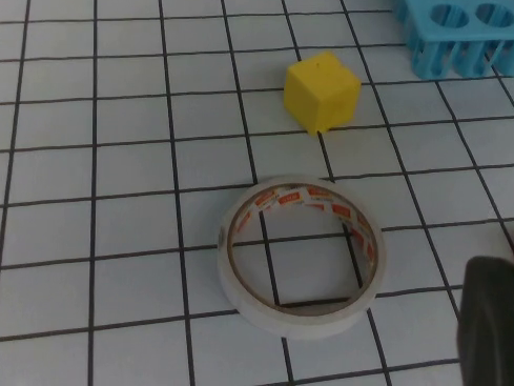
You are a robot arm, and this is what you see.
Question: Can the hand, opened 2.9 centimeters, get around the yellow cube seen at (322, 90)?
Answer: no

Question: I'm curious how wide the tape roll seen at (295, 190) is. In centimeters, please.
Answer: 9.2

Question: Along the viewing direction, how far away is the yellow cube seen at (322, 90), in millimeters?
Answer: 410

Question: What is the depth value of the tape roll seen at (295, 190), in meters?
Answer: 0.384

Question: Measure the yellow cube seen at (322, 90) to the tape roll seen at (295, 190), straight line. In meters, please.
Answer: 0.069

